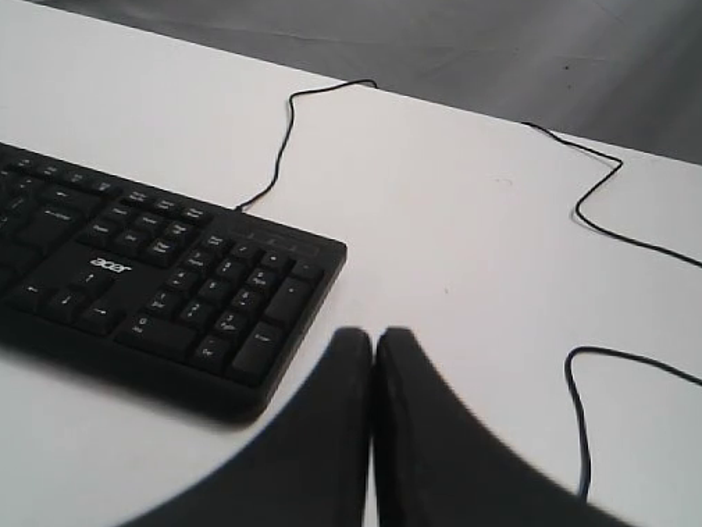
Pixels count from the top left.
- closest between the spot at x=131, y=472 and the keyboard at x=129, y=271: the spot at x=131, y=472
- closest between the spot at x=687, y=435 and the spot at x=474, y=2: the spot at x=687, y=435
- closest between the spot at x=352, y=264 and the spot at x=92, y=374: the spot at x=92, y=374
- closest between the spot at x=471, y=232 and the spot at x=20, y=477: the spot at x=20, y=477
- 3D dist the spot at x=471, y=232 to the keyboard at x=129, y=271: 9.4 in
